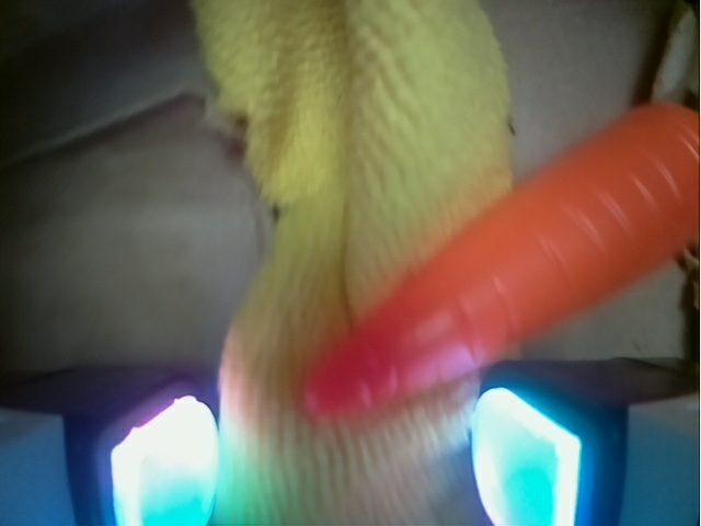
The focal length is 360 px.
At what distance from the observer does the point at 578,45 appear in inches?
3.26

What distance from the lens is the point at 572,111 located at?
0.274ft

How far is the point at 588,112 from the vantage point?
84 mm

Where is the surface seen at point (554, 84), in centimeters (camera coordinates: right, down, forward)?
(5.4, -4.4, 8.3)

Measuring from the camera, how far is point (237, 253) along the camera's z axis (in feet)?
0.272

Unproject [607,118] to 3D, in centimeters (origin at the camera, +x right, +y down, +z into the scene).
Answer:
(6.8, -3.7, 8.4)

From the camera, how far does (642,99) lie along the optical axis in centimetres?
8.4

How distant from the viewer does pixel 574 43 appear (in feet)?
0.271

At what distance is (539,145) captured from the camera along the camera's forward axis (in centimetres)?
8.3

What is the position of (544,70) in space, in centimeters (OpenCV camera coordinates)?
(5.1, -4.8, 8.3)

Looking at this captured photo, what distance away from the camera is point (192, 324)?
81mm

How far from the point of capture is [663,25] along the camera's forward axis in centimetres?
8.2
